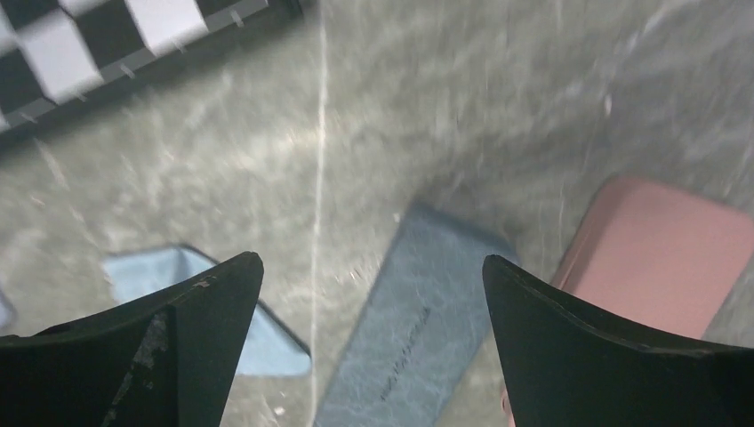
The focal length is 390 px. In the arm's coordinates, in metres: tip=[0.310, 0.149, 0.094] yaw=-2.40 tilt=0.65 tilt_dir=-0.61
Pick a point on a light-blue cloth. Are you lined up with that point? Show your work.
Light-blue cloth: at (150, 270)
Spot straight below the gripper: (398, 209)
Offset right in the picture ≈ -0.171 m
Offset up in the picture ≈ -0.049 m
Picture right, in the arm's axes = (cos(yaw), sin(yaw)) = (cos(-2.40), sin(-2.40)) = (-0.737, -0.675)
Picture up, in the arm's axes = (-sin(yaw), cos(yaw)) = (0.675, -0.737)
Move = offset right × picture right + offset up × picture up = -0.171 × (-0.737, -0.675) + (-0.049) × (0.675, -0.737) = (0.093, 0.152) m
Target = tip + move = (0.310, 0.149) + (0.093, 0.152) = (0.403, 0.301) m
Distance to move = √(0.093² + 0.152²) = 0.178 m
Lined up (within 0.02 m)? 0.178 ≥ 0.02, so no
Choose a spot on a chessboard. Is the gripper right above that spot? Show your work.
Chessboard: at (79, 44)
Spot straight below the gripper: (398, 209)
Offset right in the picture ≈ -0.175 m
Offset up in the picture ≈ 0.092 m
Picture right, in the arm's axes = (cos(yaw), sin(yaw)) = (cos(-2.40), sin(-2.40)) = (-0.737, -0.675)
Picture up, in the arm's axes = (-sin(yaw), cos(yaw)) = (0.675, -0.737)
Move = offset right × picture right + offset up × picture up = -0.175 × (-0.737, -0.675) + 0.092 × (0.675, -0.737) = (0.191, 0.050) m
Target = tip + move = (0.310, 0.149) + (0.191, 0.050) = (0.501, 0.199) m
Distance to move = √(0.191² + 0.050²) = 0.197 m
Lined up (within 0.02 m)? 0.197 ≥ 0.02, so no
